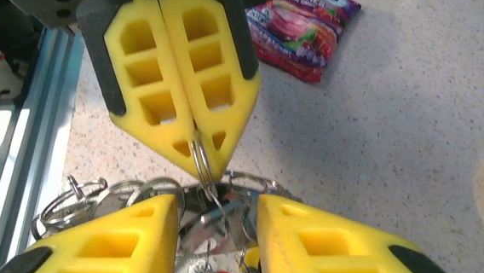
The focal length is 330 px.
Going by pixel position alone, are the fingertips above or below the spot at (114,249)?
above

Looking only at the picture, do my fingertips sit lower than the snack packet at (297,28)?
yep

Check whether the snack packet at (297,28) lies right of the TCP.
yep

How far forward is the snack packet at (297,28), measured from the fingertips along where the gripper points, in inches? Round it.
approx. 13 inches

